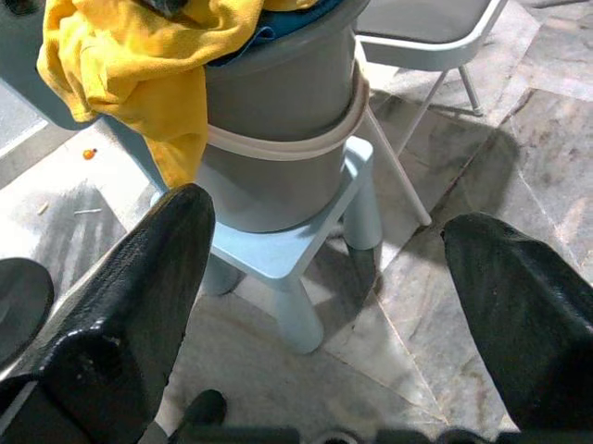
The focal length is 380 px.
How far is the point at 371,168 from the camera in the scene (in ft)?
2.098

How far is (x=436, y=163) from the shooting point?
3.067ft

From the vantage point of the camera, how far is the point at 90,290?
0.063 meters

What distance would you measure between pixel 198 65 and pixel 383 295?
2.034 feet

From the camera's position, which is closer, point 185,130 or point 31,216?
point 185,130

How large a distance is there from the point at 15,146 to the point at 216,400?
0.969m

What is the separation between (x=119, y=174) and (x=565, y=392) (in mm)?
1143

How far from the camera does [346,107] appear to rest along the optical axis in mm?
439

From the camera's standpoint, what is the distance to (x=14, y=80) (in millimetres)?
418

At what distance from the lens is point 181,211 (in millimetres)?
80

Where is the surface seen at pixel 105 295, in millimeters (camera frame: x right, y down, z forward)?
(-31, 13, 61)

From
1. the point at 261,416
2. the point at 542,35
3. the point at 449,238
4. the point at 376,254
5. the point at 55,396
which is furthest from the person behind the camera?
the point at 542,35

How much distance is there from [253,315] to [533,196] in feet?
2.258

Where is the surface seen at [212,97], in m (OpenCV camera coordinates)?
(-0.069, -0.101, 0.311)

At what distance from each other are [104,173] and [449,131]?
3.175ft

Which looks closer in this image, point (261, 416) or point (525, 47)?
point (261, 416)

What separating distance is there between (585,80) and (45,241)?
1.519 meters

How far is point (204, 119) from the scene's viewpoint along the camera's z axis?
310 mm

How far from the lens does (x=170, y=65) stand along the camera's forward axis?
261 mm

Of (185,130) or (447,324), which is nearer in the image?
(185,130)

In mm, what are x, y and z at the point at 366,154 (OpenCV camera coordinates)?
(116, -105, 607)

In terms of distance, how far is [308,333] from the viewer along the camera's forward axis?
0.680 meters

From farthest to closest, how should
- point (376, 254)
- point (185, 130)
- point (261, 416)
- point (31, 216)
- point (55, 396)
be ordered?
point (31, 216) > point (376, 254) > point (261, 416) > point (185, 130) > point (55, 396)
